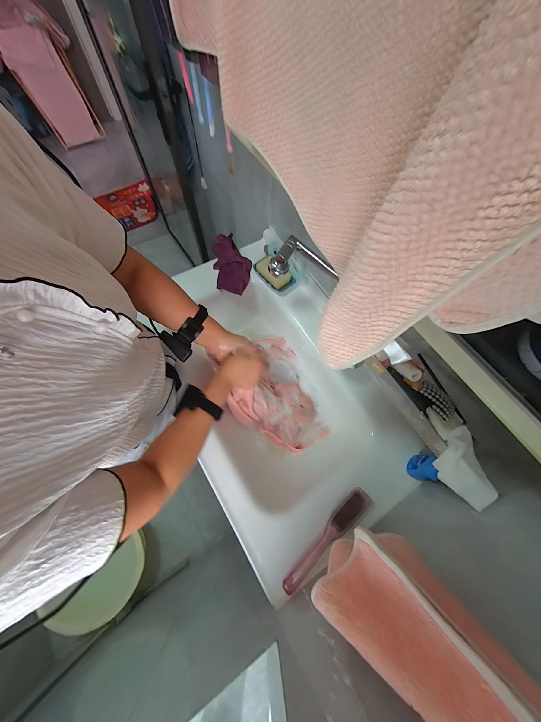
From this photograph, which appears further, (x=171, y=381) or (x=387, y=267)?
(x=171, y=381)

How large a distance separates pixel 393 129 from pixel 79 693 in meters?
1.416

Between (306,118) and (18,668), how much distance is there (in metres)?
1.880

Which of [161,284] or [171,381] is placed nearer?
[161,284]

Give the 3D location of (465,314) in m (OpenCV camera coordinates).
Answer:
(0.156, -0.038, 0.186)

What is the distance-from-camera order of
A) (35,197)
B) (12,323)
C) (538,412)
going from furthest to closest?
(538,412) > (35,197) > (12,323)

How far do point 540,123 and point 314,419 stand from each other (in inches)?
25.33

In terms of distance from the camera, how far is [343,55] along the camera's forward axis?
19.7cm

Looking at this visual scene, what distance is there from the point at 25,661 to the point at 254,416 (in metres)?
1.411

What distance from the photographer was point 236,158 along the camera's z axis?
0.646 meters

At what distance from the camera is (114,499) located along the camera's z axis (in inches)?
9.95

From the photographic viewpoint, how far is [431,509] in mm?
447

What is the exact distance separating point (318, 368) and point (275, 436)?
0.231 metres

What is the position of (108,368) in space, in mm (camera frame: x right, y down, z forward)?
(-186, 9, 267)

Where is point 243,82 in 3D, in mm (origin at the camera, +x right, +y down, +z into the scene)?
(-34, -354, 296)

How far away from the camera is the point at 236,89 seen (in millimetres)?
302

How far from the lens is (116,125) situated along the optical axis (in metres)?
1.874

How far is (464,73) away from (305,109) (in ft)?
0.714

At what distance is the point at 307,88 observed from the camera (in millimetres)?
247

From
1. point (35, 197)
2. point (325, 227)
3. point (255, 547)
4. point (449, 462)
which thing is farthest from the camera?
point (255, 547)

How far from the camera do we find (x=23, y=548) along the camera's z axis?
16.0 centimetres

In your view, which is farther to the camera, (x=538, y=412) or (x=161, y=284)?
(x=161, y=284)

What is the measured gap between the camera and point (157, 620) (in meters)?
0.856
